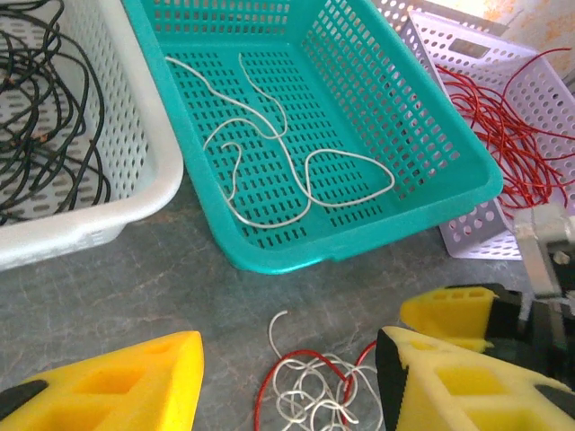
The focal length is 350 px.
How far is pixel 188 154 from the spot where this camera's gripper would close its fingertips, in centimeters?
14.8

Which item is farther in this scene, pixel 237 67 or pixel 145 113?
pixel 237 67

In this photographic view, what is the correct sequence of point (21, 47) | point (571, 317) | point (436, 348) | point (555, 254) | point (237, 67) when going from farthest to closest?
point (237, 67)
point (21, 47)
point (571, 317)
point (555, 254)
point (436, 348)

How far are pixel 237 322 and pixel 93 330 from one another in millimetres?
101

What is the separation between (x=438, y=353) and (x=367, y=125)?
1.172ft

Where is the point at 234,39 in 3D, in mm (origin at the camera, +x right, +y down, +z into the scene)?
(-59, -217, 433)

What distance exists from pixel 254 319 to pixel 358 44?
1.042 feet

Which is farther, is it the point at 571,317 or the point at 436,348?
the point at 571,317

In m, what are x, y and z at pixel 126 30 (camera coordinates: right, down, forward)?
(-0.109, -0.129, 0.243)

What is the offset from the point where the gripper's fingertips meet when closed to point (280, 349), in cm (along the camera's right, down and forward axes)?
(-0.3, 7.0, 18.3)

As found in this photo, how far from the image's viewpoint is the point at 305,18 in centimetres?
44.6

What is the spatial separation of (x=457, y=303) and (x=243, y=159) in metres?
0.226

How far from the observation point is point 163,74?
235mm

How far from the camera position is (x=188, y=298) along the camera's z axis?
0.894ft

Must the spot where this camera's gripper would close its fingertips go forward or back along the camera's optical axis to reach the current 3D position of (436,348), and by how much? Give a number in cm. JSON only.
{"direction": "back", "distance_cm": 1.8}

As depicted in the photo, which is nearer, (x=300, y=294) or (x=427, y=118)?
(x=300, y=294)

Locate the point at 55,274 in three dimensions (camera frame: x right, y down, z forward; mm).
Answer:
(-163, 42, 251)

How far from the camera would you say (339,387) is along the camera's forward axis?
275 millimetres

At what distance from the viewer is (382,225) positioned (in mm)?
232

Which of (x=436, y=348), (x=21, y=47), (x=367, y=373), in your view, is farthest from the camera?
(x=21, y=47)

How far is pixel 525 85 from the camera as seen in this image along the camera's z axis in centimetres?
55.1

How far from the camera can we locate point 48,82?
30.6cm

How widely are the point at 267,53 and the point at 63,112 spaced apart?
25.5 cm

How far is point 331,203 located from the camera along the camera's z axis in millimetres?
359

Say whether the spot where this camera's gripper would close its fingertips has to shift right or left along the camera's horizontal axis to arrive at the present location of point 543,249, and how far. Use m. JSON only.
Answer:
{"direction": "right", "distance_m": 0.124}

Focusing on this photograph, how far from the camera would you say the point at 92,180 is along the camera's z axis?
283 mm

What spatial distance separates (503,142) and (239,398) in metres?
0.499
